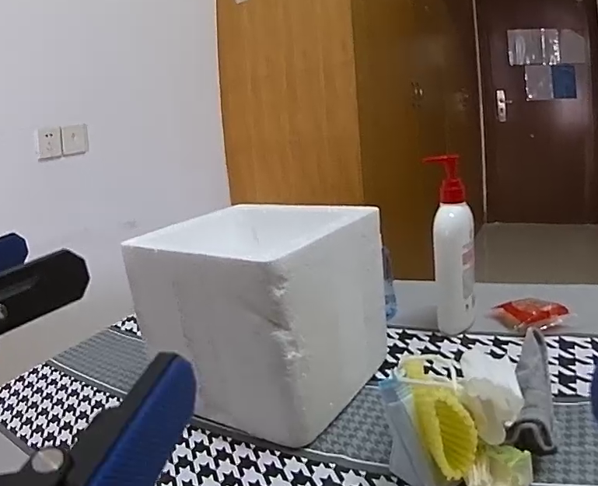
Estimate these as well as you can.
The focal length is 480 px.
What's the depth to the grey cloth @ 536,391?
28.9 cm.
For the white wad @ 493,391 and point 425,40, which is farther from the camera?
Point 425,40.
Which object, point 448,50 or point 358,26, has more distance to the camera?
Point 448,50.
